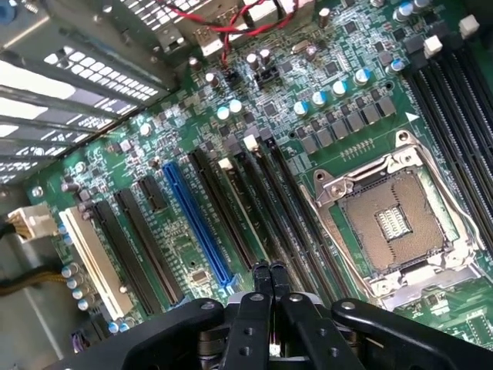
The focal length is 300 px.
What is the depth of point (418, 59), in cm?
16.7
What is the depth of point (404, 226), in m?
0.19
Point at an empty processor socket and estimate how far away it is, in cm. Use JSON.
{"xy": [389, 220], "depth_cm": 19.4}
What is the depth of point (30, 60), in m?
0.11
